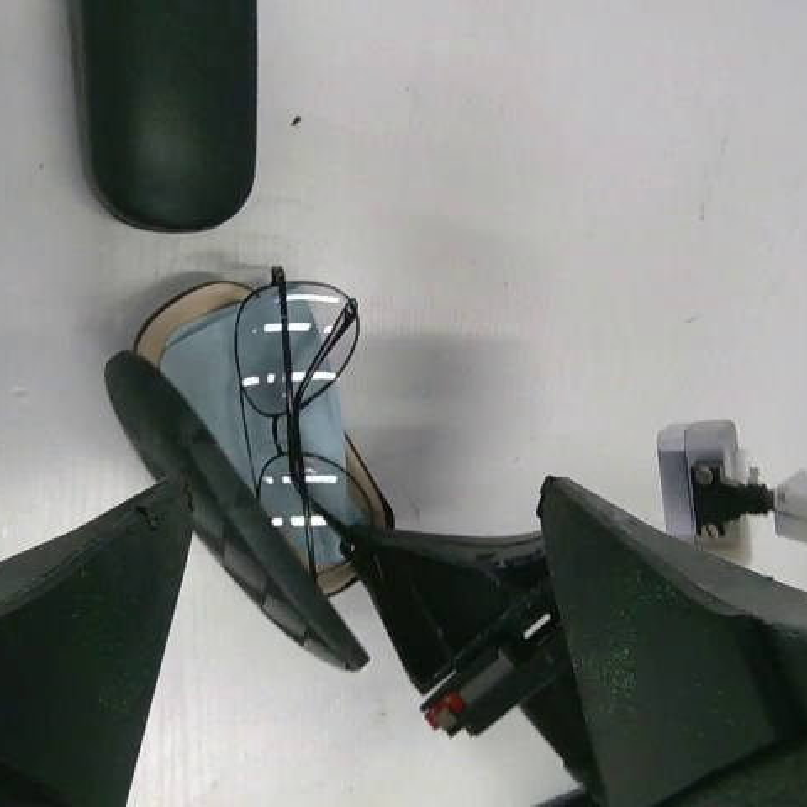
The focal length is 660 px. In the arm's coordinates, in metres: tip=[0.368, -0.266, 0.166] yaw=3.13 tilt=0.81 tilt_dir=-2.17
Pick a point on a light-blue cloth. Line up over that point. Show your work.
Light-blue cloth: pixel (197, 362)
Going straight down, the gripper lands at: (190, 381)
Gap right in the image ≈ 0.004 m
Gap up in the image ≈ 0.008 m
Image right, in the arm's axes = (cos(yaw), sin(yaw)) = (cos(3.13), sin(3.13)) = (-1.000, 0.012)
Image up, in the arm's axes = (-sin(yaw), cos(yaw)) = (-0.012, -1.000)
Move = gap right × image right + gap up × image up = 0.004 × (-1.000, 0.012) + 0.008 × (-0.012, -1.000) = (-0.004, -0.008) m
Goal = tip + move = (0.368, -0.266) + (-0.004, -0.008) = (0.364, -0.274) m
Length of the move = √((-0.004)² + (-0.008)²) = 0.009 m
Lined up already (within 0.02 m)? 0.009 < 0.02, so yes
